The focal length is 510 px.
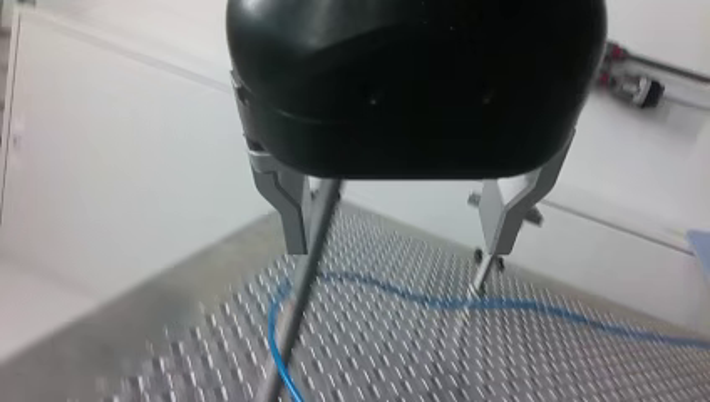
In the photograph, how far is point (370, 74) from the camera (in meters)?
0.08

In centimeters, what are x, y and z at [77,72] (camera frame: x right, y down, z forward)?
(-72.6, -37.0, 131.1)

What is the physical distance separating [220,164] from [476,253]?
2.589 ft

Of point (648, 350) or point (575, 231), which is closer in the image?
point (648, 350)

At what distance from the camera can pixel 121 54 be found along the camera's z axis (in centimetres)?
126.4

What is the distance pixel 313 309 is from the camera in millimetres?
413

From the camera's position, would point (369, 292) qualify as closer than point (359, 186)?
Yes

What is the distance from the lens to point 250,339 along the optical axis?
34.5cm

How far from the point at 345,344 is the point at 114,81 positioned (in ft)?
3.87

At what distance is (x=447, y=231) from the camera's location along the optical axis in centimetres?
117.9

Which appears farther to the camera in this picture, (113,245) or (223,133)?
(113,245)

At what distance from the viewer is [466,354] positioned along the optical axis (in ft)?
1.38

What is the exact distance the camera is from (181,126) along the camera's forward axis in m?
1.27

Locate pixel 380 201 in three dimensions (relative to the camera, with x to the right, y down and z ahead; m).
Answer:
(0.048, -0.036, 1.201)

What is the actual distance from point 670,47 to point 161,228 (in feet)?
4.39

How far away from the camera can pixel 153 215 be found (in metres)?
1.36

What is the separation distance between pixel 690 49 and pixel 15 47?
168.8 cm

